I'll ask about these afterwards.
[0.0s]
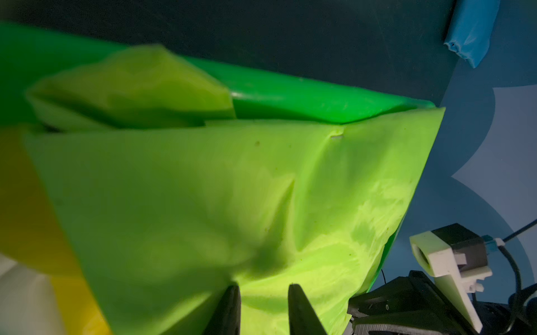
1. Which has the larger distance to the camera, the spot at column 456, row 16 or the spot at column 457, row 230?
spot at column 456, row 16
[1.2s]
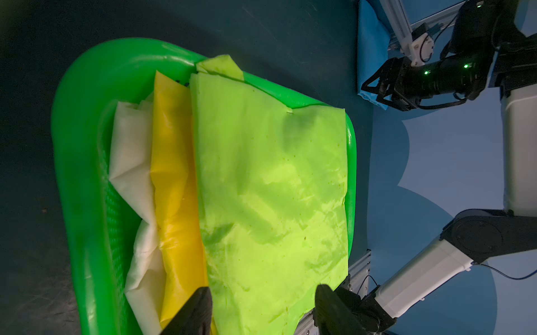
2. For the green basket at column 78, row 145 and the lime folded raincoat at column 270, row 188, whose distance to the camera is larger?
lime folded raincoat
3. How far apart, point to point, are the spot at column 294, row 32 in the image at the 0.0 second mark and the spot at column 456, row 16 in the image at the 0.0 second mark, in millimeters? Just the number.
367
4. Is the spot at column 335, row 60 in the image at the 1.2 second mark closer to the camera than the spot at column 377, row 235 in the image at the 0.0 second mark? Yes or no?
no
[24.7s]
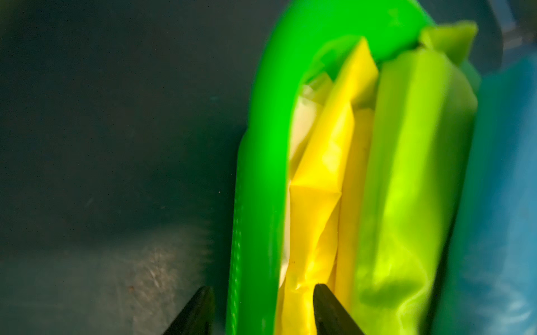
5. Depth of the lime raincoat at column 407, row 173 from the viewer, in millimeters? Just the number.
90
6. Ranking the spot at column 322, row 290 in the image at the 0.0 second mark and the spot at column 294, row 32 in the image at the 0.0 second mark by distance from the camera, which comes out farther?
spot at column 294, row 32 in the image at the 0.0 second mark
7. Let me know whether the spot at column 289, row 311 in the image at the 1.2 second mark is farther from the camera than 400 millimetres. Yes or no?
no
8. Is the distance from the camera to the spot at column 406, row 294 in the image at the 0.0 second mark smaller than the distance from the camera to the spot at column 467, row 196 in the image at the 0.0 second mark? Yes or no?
yes
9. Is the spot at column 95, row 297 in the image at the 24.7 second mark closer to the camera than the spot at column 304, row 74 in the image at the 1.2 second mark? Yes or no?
yes
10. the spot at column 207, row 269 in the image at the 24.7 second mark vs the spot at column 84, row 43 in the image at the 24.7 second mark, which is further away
spot at column 207, row 269 in the image at the 24.7 second mark
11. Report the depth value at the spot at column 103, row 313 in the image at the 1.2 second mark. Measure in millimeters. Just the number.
118
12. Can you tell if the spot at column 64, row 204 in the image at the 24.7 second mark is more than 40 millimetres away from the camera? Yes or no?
yes
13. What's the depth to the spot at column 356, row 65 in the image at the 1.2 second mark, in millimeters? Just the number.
527
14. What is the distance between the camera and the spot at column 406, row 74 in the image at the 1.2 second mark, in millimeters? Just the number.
379
